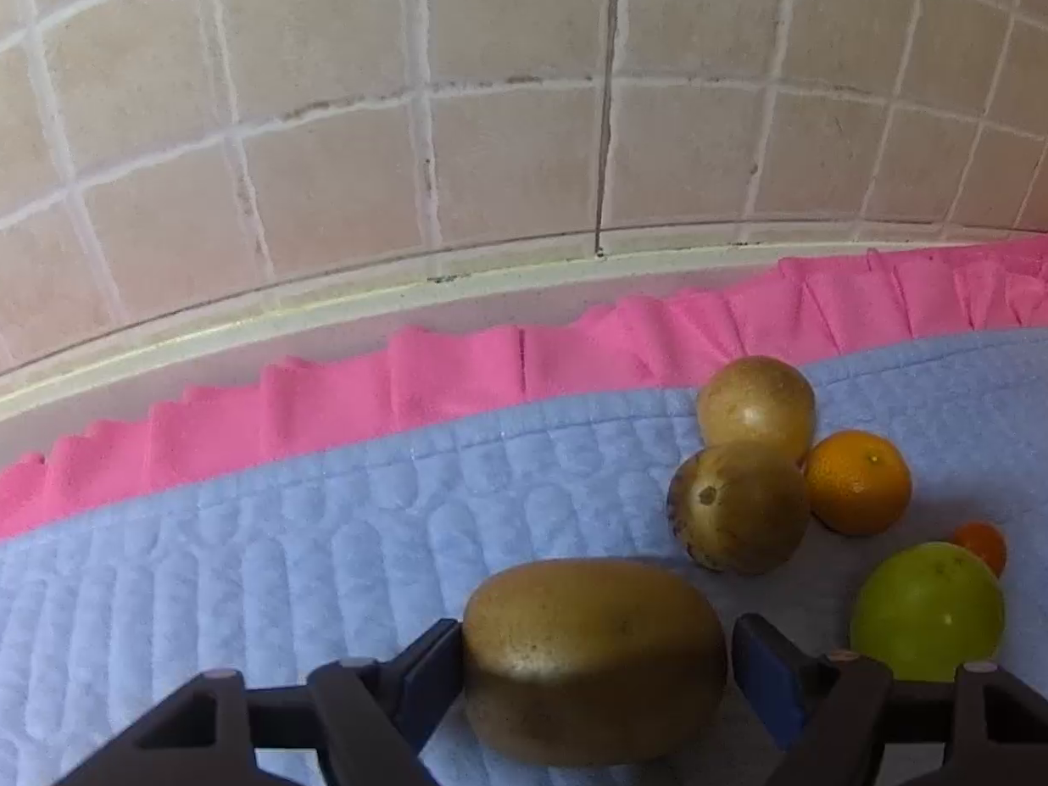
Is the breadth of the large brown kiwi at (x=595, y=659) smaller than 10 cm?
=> Yes
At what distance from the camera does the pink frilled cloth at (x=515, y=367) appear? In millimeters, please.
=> 233 mm
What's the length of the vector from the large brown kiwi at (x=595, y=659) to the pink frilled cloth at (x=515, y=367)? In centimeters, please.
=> 13.5 cm
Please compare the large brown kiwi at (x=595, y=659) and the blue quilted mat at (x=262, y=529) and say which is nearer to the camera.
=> The large brown kiwi
